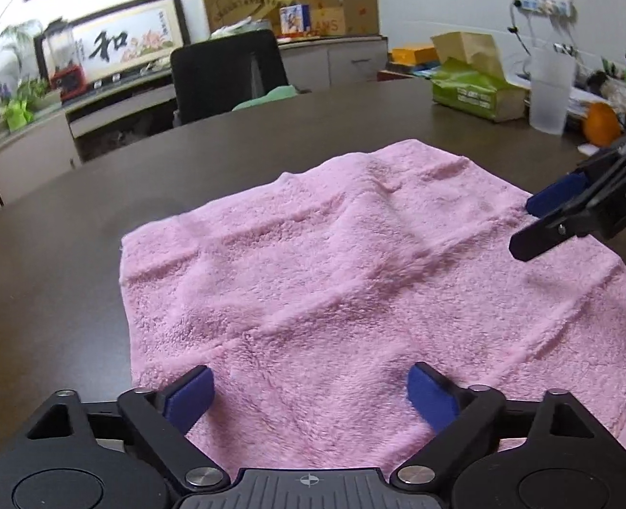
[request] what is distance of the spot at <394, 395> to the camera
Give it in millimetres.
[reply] ~151 millimetres
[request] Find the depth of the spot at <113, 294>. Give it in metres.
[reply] ~0.228 metres
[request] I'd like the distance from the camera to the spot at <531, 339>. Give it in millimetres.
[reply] ~165 millimetres
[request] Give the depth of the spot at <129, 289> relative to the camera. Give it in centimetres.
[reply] ~22.8 centimetres
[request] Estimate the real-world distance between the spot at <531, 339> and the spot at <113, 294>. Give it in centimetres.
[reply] ~26.9 centimetres
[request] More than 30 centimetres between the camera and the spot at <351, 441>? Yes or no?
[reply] no
